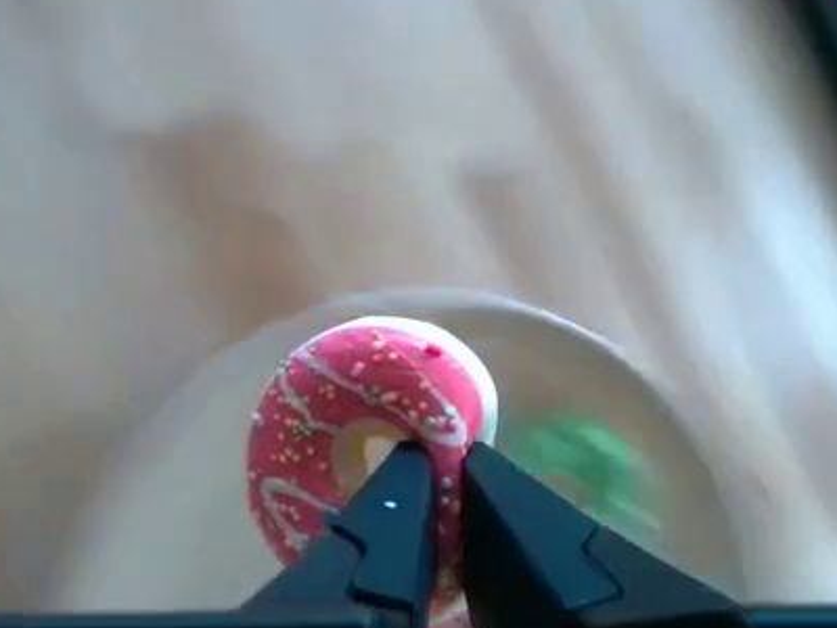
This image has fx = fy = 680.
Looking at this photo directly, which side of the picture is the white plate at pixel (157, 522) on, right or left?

Left

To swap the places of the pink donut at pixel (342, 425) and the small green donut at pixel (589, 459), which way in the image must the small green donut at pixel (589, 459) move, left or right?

Left

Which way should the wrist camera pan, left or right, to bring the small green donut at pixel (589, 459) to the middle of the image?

Right

